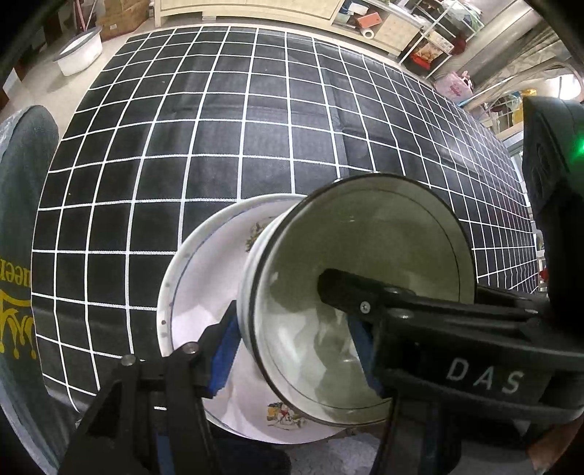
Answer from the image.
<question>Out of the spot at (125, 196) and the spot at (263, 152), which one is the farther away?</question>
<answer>spot at (263, 152)</answer>
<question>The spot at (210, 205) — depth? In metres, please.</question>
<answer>0.171</answer>
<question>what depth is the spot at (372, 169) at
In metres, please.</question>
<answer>0.230</answer>
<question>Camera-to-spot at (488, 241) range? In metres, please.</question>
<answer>0.295</answer>
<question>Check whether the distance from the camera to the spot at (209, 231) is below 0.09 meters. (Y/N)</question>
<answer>N</answer>
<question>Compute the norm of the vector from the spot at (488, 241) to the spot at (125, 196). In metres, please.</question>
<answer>0.521</answer>
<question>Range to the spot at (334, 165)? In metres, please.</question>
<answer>0.214</answer>
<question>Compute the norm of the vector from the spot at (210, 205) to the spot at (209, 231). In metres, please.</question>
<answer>0.037</answer>
